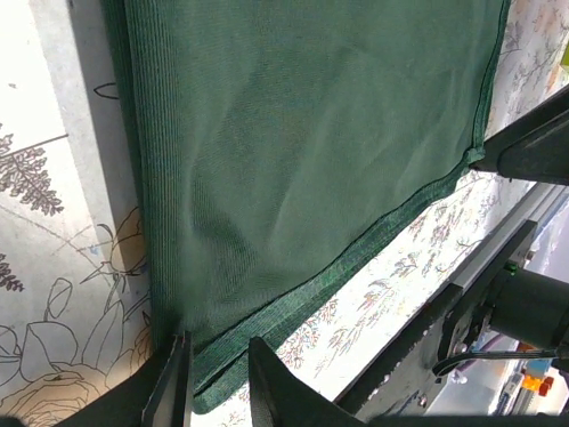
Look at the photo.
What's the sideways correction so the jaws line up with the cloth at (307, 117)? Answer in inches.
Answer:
Something like 1.1 inches to the right.
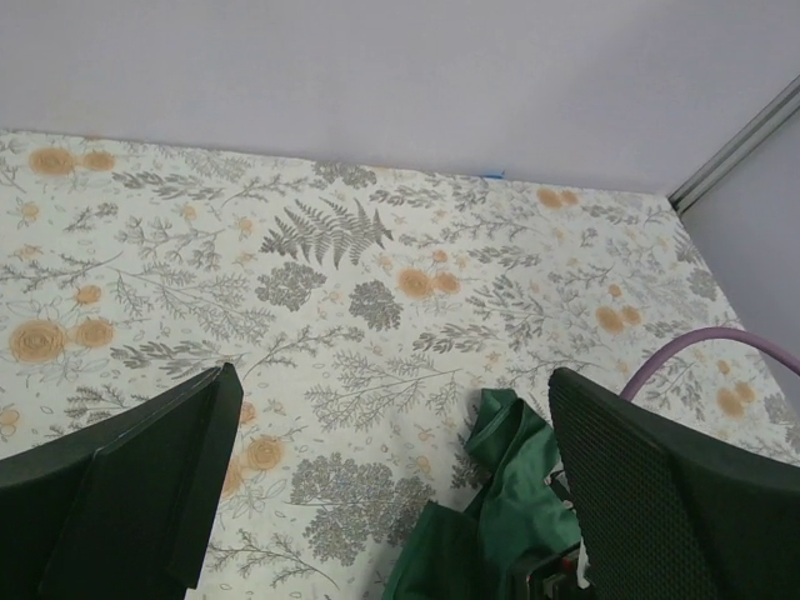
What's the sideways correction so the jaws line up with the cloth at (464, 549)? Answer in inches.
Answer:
Something like 2.2 inches to the right.
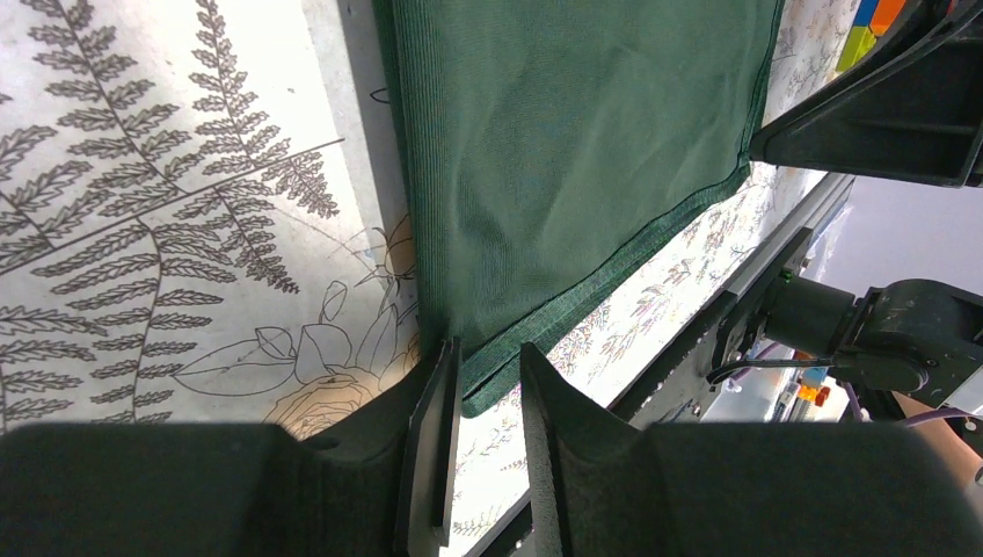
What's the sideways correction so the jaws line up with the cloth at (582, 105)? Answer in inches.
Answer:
Something like 1.2 inches to the right.
